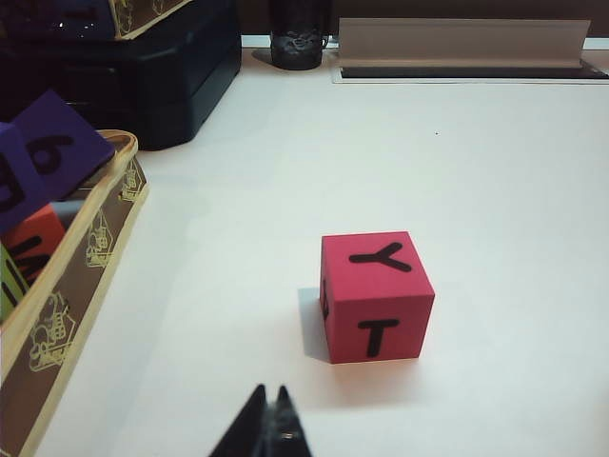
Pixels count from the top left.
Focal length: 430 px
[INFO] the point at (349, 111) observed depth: 50.4 centimeters.
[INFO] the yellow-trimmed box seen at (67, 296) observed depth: 23.7 centimeters.
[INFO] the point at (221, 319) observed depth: 26.0 centimeters.
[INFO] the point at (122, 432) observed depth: 20.6 centimeters.
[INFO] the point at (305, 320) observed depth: 26.0 centimeters.
